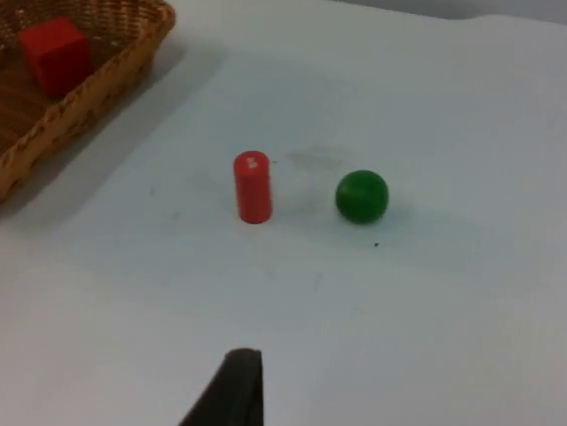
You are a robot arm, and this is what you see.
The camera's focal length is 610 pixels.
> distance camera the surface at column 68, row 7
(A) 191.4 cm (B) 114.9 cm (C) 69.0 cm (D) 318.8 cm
(C) 69.0 cm
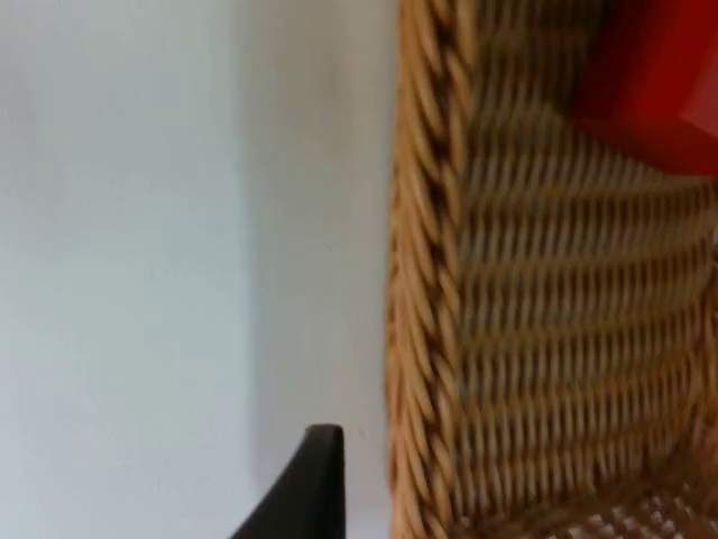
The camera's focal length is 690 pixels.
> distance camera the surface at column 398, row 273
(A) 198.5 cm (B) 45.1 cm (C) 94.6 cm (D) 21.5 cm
(D) 21.5 cm
